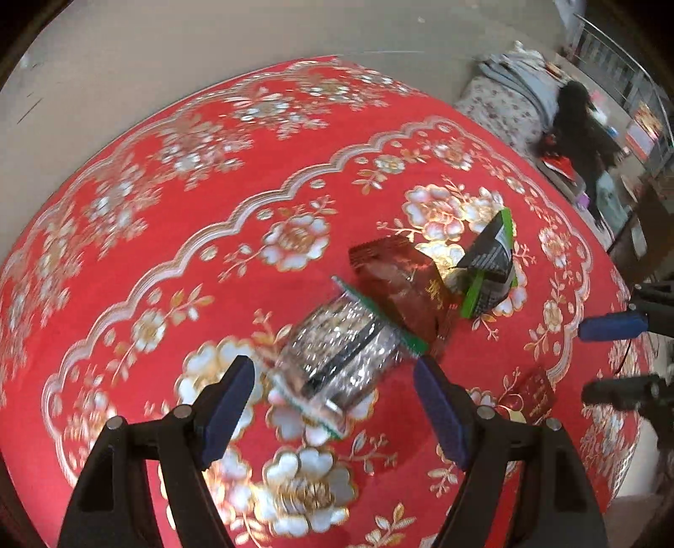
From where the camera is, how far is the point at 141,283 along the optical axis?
0.15m

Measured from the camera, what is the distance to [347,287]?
137 mm

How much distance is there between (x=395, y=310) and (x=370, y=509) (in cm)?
11.6

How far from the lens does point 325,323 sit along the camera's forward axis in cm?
12.8

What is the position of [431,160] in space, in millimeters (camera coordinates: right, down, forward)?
(98, -129, 221)

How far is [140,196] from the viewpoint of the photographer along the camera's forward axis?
0.606 ft

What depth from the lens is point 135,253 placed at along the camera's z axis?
0.526 ft

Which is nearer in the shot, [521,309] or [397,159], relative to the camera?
[521,309]

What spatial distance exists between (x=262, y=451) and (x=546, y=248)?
0.29 metres

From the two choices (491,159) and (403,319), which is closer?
(403,319)

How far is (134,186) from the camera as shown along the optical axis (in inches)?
7.52

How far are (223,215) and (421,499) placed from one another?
23.6cm

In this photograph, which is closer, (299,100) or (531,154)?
(299,100)

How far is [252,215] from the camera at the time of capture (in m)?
0.18

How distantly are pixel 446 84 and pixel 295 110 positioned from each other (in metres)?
0.86

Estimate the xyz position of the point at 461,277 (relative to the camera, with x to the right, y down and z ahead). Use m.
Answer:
(0.091, -0.009, 0.167)

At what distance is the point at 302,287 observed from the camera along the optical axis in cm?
15.8
